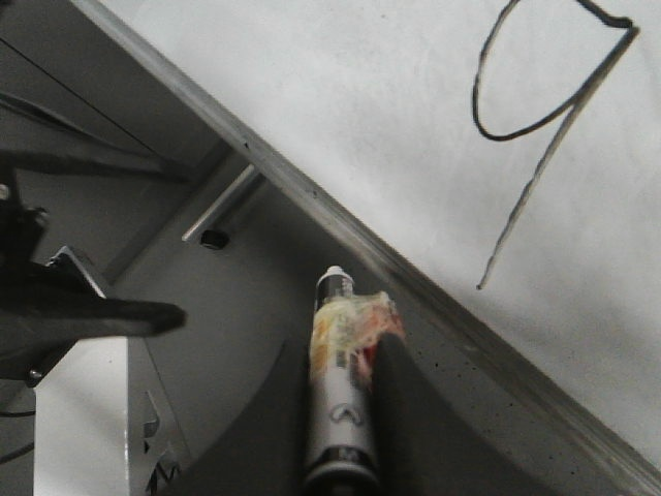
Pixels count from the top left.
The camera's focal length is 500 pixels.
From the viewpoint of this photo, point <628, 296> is 18 centimeters away.
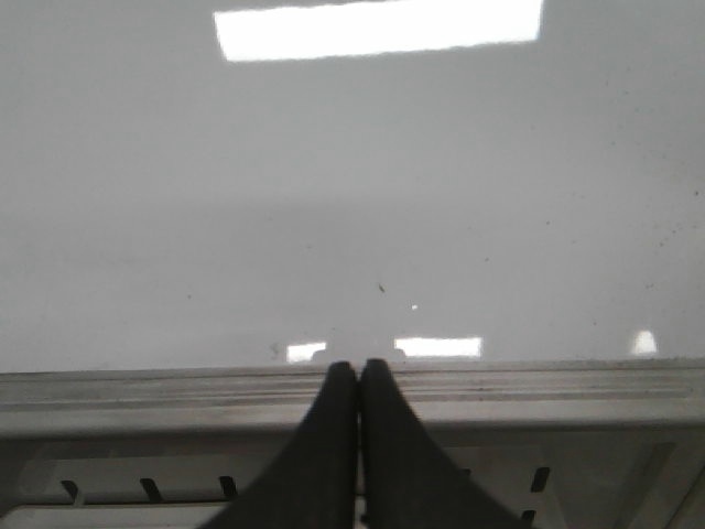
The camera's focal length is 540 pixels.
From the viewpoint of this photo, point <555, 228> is 19 centimeters away.
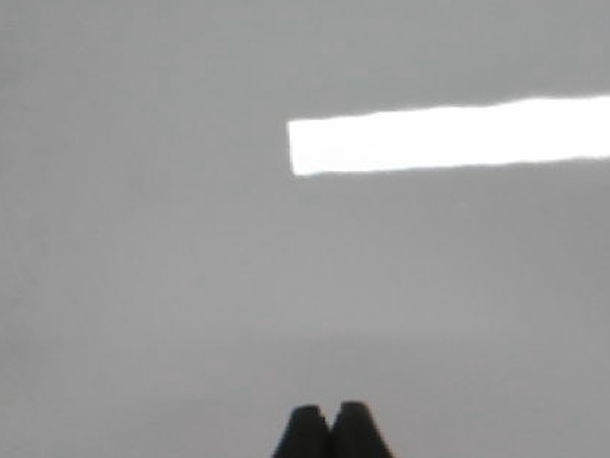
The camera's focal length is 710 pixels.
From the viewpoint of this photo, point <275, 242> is 22 centimeters away.
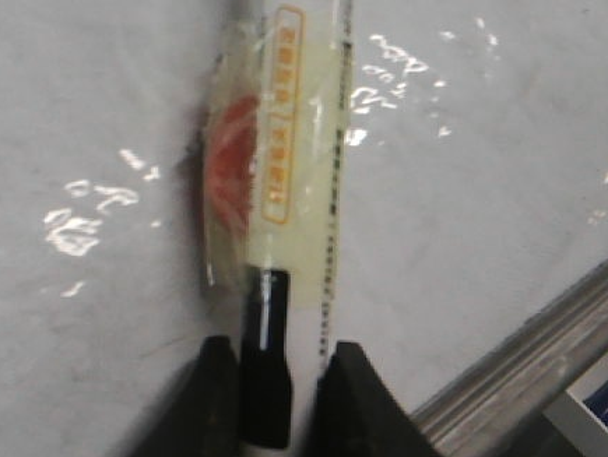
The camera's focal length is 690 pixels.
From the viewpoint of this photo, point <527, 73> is 19 centimeters away.
